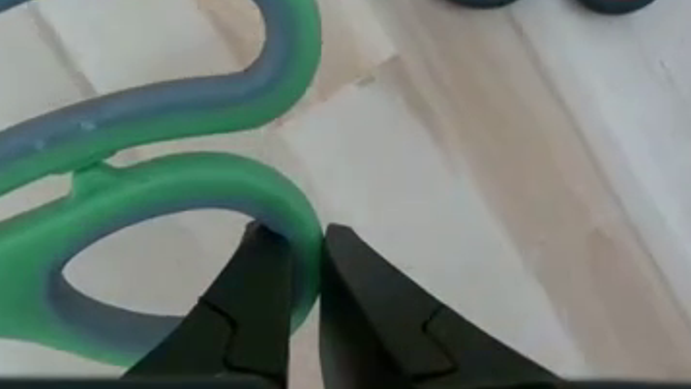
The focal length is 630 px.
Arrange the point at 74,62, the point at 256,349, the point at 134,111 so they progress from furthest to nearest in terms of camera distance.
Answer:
1. the point at 74,62
2. the point at 134,111
3. the point at 256,349

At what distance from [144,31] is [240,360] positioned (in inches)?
6.08

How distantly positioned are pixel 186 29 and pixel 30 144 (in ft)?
0.380

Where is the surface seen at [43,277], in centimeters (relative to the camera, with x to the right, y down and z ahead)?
(-4.5, 1.3, 9.0)

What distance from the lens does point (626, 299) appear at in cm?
23.3

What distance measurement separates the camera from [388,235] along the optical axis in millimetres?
216

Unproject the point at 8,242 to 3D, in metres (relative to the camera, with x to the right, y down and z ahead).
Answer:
(-0.049, 0.007, 0.086)

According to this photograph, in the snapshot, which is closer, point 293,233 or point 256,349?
point 256,349

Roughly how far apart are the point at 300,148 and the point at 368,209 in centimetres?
3.1

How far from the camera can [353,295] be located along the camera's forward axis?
7.9 centimetres

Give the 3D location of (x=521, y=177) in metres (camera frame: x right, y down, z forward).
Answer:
(0.056, -0.006, 0.218)

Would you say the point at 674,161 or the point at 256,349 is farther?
the point at 674,161

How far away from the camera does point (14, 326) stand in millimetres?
92

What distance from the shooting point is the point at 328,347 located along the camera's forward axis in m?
0.089

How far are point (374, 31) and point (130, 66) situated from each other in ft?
0.257

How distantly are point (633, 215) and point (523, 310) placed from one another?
4.7cm

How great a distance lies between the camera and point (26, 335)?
94mm

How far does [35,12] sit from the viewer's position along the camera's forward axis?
0.186 metres

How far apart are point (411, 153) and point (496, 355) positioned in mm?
145

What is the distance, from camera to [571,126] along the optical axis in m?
0.214

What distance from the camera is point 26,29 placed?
18.7 cm

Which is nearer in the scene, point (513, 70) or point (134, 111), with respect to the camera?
point (134, 111)

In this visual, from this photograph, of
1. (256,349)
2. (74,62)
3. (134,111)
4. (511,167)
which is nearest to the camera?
(256,349)
